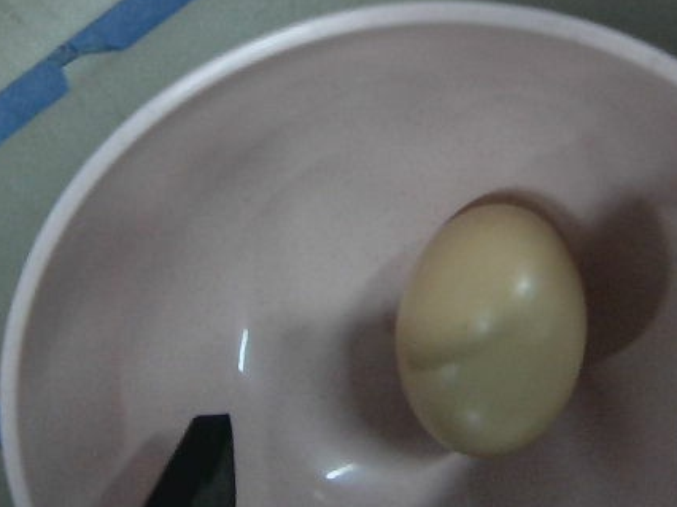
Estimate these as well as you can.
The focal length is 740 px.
Find the true width of the egg. In centimeters, please. No need to be exact. Format: JSON
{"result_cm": 4}

